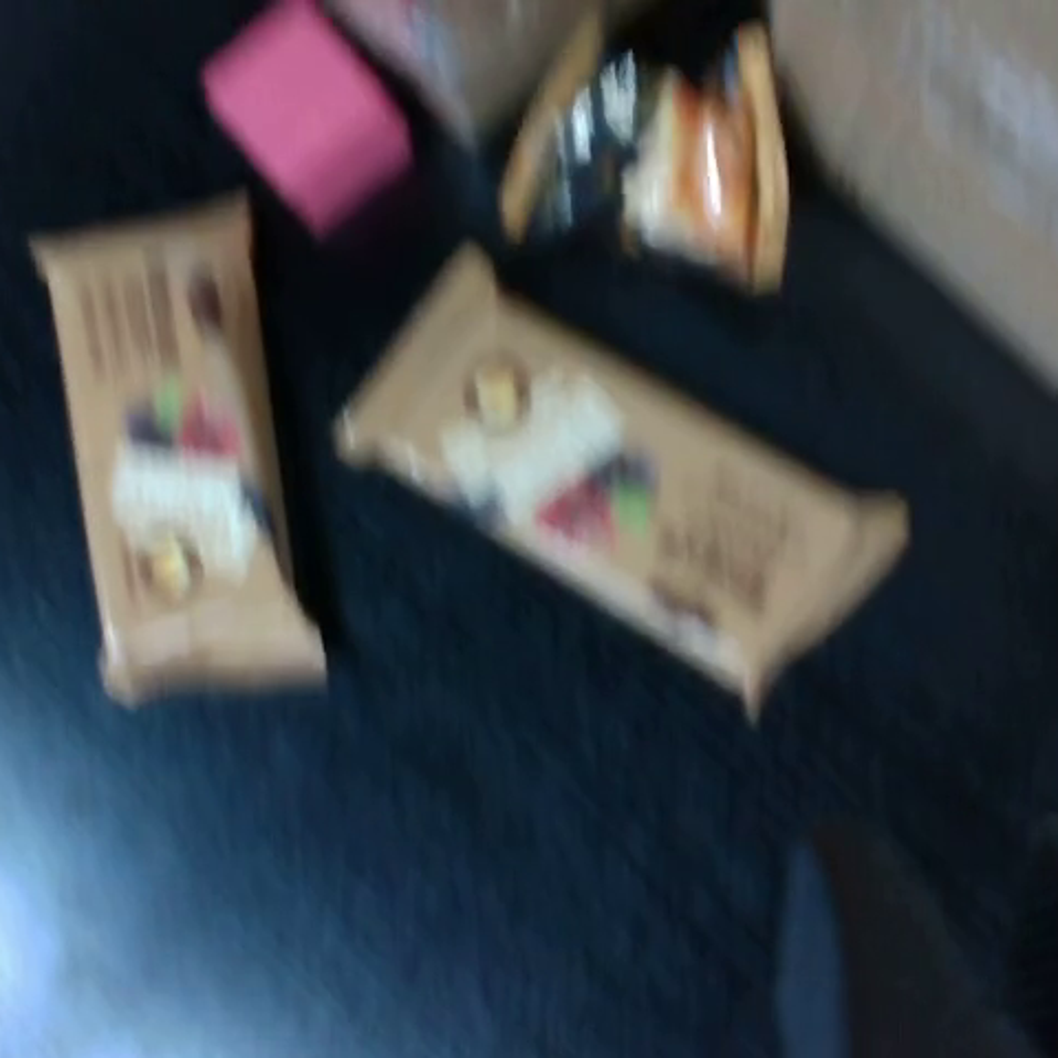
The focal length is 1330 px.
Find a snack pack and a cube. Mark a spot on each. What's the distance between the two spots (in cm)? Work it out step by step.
Snack pack: at (664, 155), depth ≈ 34.5 cm
Cube: at (305, 106), depth ≈ 36.0 cm
Difference in the image plane ≈ 9.5 cm
Depth difference = 36.0 - 34.5 = 1.5 cm
Straight-line distance = sqrt(difference in the image plane^2 + depth difference^2) = sqrt(9.5^2 + 1.5^2) = 9.6 cm
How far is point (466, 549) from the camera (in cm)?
37.3
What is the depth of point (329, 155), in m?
0.364
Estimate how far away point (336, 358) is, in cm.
38.3
